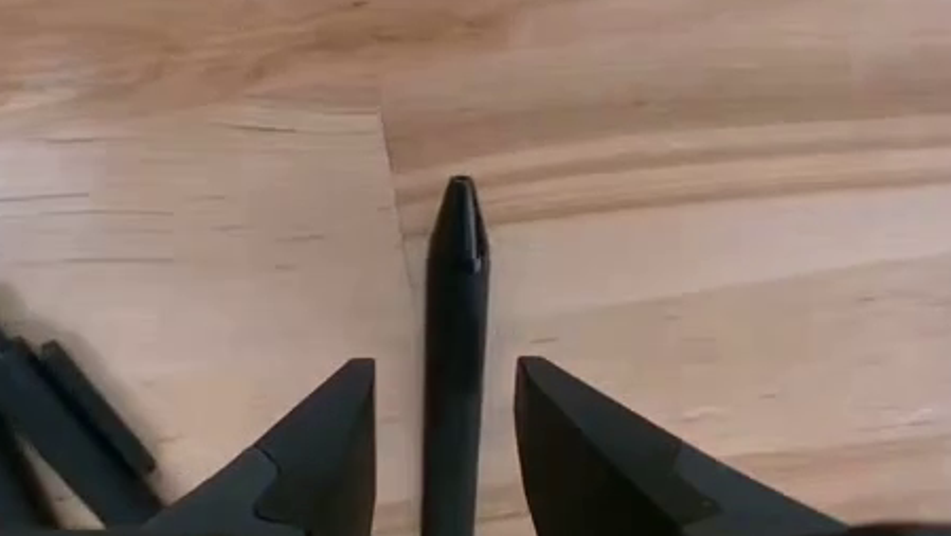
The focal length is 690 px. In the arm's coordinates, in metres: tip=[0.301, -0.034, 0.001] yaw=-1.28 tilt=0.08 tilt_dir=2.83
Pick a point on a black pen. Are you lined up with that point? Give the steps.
Black pen: pixel (458, 244)
Where the gripper would land: (454, 359)
Offset right in the picture ≈ 0.000 m
Offset up in the picture ≈ 0.020 m
Picture right, in the arm's axes = (cos(yaw), sin(yaw)) = (cos(-1.28), sin(-1.28)) = (0.287, -0.958)
Picture up, in the arm's axes = (-sin(yaw), cos(yaw)) = (0.958, 0.287)
Move = offset right × picture right + offset up × picture up = 0.000 × (0.287, -0.958) + 0.020 × (0.958, 0.287) = (0.019, 0.006) m
New position = tip + move = (0.301, -0.034) + (0.019, 0.006) = (0.320, -0.028) m
Length of the move = √(0.019² + 0.006²) = 0.01992 m
Lined up (within 0.02 m)? 0.01992 < 0.02, so yes
